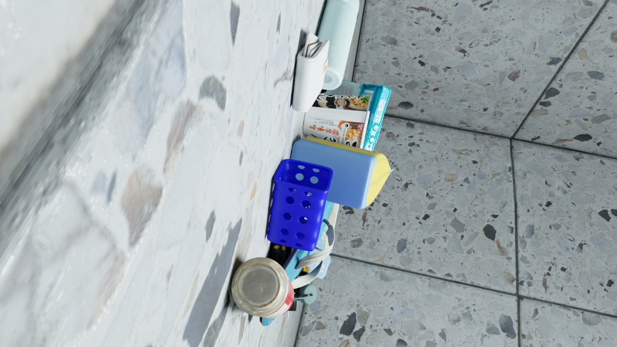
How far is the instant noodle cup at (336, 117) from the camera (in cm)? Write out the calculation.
Edge pixels: (303, 121), (368, 121)
Physical size across the line of sight ≈ 13.5 cm
Apparent size = 368 - 303 = 65 px
Focal length ≈ 440 px
Distance from the camera = focal length × physical size / apparent size = 440 × 13.5 / 65 = 91.4 cm
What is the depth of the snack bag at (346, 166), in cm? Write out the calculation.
Edge pixels: (290, 156), (386, 179)
Physical size across the line of sight ≈ 19.5 cm
Apparent size = √((386 - 290)² + (179 - 156)²) = 99 px
Distance from the camera = focal length × physical size / apparent size = 440 × 19.5 / 99 = 86.7 cm
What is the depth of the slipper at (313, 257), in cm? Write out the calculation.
Edge pixels: (333, 203), (293, 303)
Physical size across the line of sight ≈ 19.3 cm
Apparent size = √((333 - 293)² + (303 - 203)²) = 108 px
Distance from the camera = focal length × physical size / apparent size = 440 × 19.3 / 108 = 78.6 cm
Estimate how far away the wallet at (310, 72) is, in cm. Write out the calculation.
Edge pixels: (313, 33), (302, 112)
Physical size across the line of sight ≈ 12.5 cm
Apparent size = √((313 - 302)² + (112 - 33)²) = 80 px
Distance from the camera = focal length × physical size / apparent size = 440 × 12.5 / 80 = 68.8 cm
